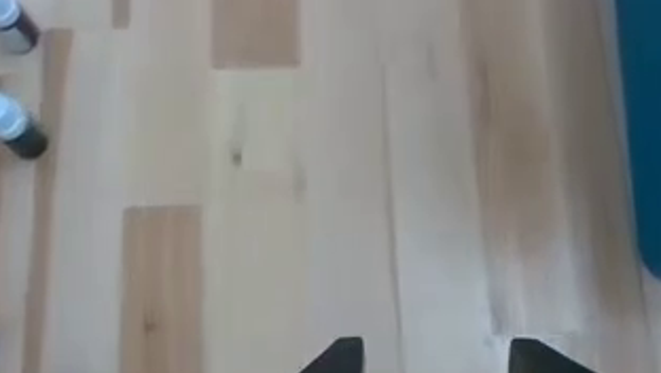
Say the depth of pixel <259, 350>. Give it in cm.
32.3 cm.

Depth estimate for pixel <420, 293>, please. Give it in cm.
33.1 cm.

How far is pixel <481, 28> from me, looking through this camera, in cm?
37.9 cm.

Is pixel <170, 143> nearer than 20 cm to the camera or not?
No.

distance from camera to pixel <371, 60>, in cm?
37.3 cm.

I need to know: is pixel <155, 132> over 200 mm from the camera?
Yes.

